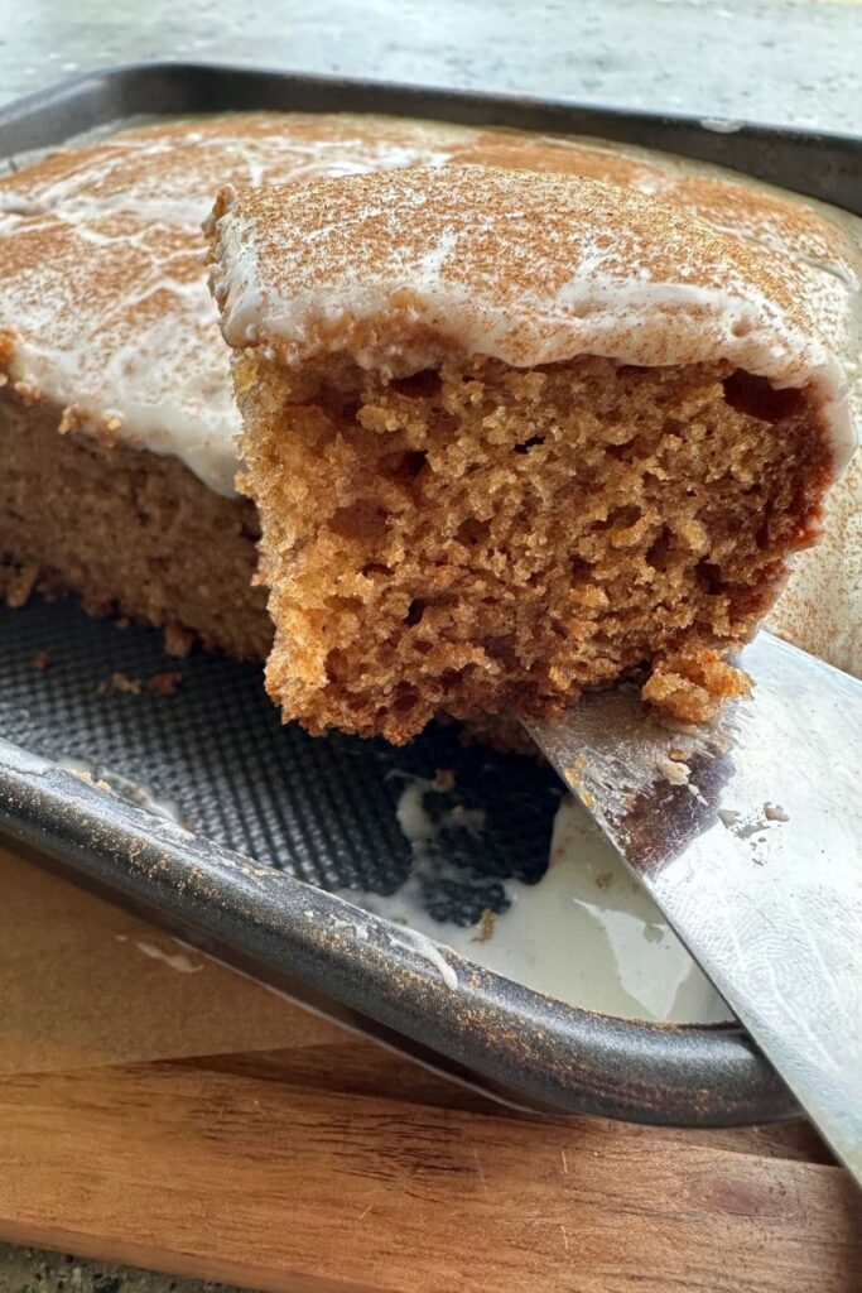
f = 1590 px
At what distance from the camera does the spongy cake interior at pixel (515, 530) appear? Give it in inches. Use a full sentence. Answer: In this image, the depth of the spongy cake interior at pixel (515, 530) is roughly 7 inches.
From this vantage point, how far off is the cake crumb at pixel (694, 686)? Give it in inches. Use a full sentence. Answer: The depth of the cake crumb at pixel (694, 686) is 7 inches.
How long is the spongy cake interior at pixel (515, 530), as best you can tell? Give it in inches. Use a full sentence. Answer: End to end, the spongy cake interior at pixel (515, 530) spans about 2 inches.
